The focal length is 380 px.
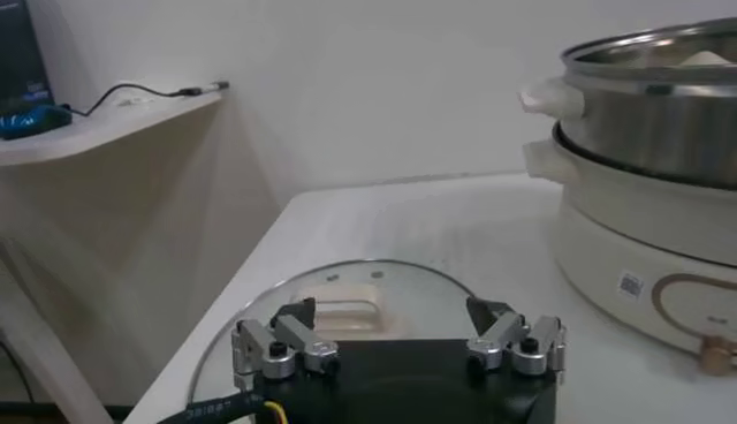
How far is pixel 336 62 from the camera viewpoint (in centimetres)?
64.0

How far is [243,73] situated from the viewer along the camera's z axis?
2.188ft

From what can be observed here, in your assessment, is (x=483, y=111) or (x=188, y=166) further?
(x=188, y=166)

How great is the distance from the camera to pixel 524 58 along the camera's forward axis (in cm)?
60.0

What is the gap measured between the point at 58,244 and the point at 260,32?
2.315 feet

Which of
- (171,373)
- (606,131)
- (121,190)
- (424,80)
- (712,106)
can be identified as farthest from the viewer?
(121,190)

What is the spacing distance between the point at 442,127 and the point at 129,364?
1.030 metres

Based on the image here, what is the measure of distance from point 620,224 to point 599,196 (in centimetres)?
2.6

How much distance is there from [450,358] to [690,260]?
213 mm

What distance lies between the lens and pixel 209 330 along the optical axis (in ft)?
1.350

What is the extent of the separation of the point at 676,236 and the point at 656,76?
4.32 inches

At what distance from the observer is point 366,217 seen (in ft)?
1.970

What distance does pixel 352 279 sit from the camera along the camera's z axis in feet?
1.444

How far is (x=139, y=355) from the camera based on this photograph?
3.285 ft

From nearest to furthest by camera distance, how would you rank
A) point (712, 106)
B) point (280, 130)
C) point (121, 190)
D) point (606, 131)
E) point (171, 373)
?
point (712, 106)
point (606, 131)
point (171, 373)
point (280, 130)
point (121, 190)

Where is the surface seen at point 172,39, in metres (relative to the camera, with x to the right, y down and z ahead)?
(-0.351, -0.308, 0.658)

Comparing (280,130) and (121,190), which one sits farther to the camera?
(121,190)

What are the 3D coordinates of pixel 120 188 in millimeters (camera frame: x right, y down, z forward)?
(-530, -57, 790)

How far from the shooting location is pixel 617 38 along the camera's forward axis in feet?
1.321

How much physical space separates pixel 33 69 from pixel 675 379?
0.972 m

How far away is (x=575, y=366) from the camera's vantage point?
305 mm

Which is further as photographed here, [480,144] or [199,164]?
[199,164]

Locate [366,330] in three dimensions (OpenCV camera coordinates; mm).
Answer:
(-5, 101, 333)
